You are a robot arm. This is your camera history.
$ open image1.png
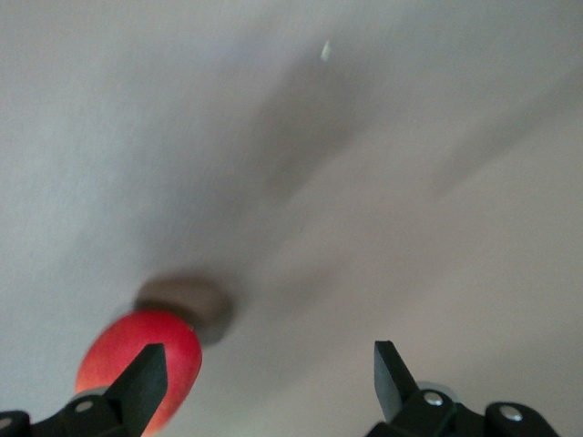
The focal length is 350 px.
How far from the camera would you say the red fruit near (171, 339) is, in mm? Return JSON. {"result_mm": 231}
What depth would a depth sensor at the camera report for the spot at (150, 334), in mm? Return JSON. {"result_mm": 226}
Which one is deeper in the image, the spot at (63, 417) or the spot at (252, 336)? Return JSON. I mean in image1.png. {"result": "spot at (252, 336)"}
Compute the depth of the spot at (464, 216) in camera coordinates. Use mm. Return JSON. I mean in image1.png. {"result_mm": 229}
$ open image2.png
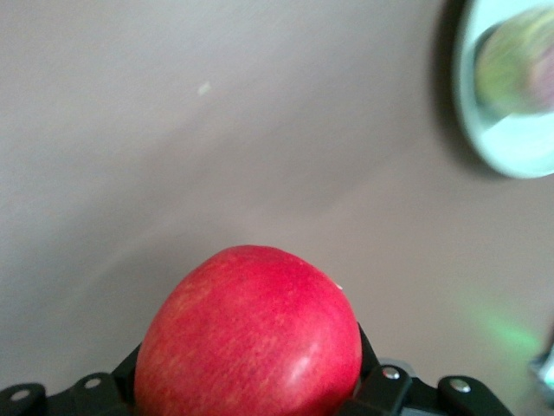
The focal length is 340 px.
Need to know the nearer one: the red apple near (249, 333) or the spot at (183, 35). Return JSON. {"result": "red apple near (249, 333)"}
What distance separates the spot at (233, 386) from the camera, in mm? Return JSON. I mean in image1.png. {"result_mm": 315}
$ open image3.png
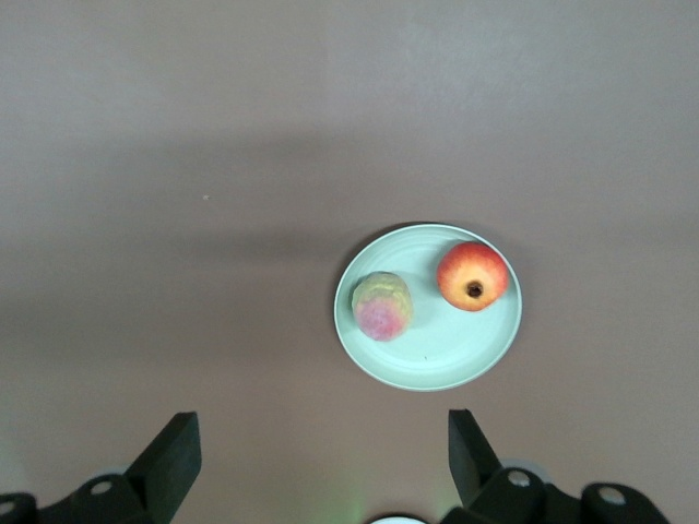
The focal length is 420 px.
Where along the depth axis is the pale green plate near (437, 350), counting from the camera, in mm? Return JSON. {"result_mm": 559}
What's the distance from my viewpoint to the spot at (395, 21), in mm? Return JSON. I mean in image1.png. {"result_mm": 169}
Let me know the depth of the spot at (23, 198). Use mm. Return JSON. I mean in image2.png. {"result_mm": 207}
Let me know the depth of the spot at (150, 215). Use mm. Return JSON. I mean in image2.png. {"result_mm": 236}
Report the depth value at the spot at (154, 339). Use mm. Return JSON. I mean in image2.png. {"result_mm": 105}
